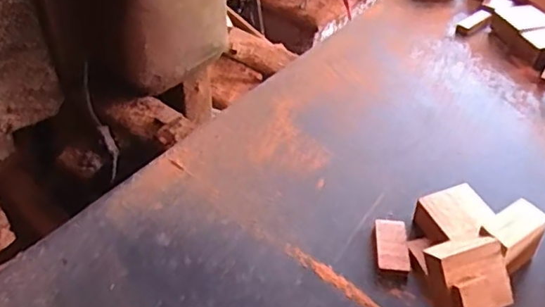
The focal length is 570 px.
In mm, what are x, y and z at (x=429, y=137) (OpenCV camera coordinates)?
(176, -20, 659)

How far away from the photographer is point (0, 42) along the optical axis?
662 mm

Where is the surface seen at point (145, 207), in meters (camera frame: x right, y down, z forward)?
(-0.132, 0.054, 0.583)

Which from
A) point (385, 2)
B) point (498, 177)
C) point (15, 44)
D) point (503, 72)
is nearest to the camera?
point (498, 177)

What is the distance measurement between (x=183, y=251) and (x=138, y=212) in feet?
0.23

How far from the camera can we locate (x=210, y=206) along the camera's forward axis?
58.4 cm

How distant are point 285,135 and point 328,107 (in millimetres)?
73

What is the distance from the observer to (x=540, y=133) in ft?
2.17

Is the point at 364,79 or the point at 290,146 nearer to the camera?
the point at 290,146

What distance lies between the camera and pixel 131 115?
2.453 ft

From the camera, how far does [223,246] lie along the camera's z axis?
0.55 m

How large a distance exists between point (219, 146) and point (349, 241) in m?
0.18

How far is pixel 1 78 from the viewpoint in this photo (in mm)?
686

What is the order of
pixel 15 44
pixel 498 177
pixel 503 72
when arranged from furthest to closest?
pixel 503 72 > pixel 15 44 > pixel 498 177

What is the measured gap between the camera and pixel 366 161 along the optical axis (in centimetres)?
63.2

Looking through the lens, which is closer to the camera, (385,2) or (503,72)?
(503,72)

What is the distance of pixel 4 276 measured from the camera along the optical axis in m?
0.51

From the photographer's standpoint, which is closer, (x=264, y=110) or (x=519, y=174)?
(x=519, y=174)

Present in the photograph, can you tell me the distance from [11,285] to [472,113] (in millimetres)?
531

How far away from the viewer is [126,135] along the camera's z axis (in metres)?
0.73

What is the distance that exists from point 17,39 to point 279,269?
0.43 meters

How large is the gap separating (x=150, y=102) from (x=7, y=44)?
0.20 metres

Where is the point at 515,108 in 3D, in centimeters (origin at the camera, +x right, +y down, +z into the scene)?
(28.6, -5.6, 69.5)
